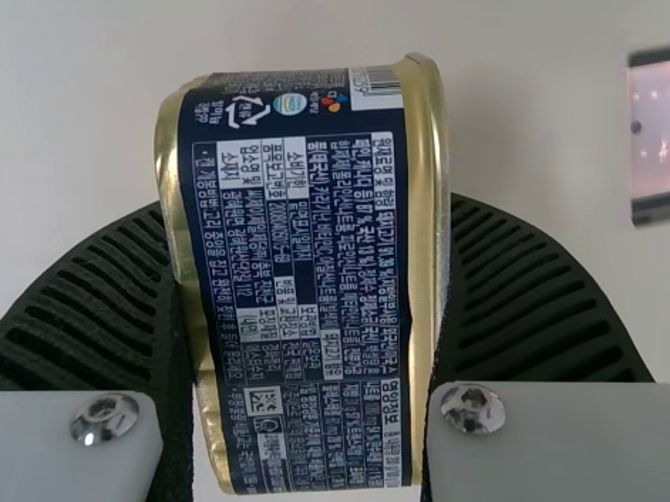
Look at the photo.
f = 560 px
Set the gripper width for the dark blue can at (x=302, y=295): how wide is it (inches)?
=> Somewhere near 1.8 in.
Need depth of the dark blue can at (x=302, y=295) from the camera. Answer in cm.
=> Somewhere near 9.5 cm.
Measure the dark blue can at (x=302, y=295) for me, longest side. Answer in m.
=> Best guess, 0.079 m.
